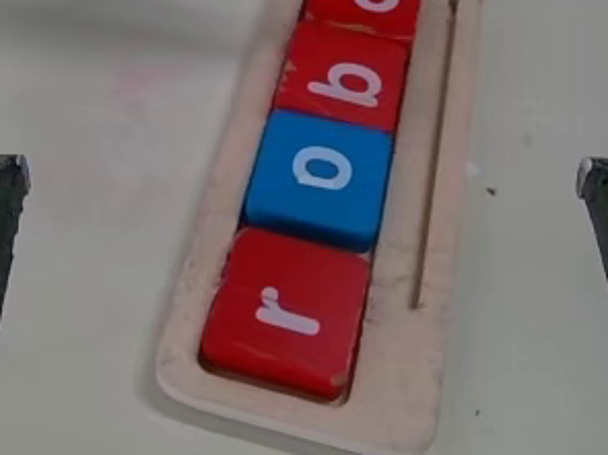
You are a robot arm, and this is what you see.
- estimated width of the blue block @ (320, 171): 2.9 centimetres
